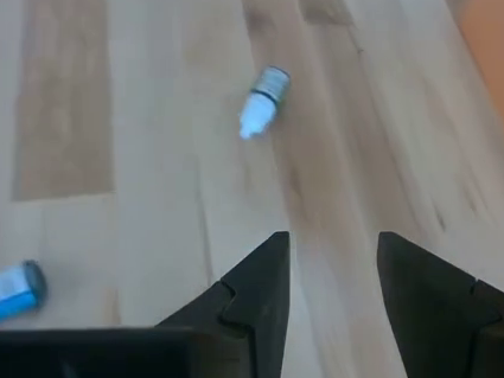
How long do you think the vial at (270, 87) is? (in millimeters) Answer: 46
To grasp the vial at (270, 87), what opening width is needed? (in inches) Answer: 0.7
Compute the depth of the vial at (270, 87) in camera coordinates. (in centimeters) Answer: 22.4
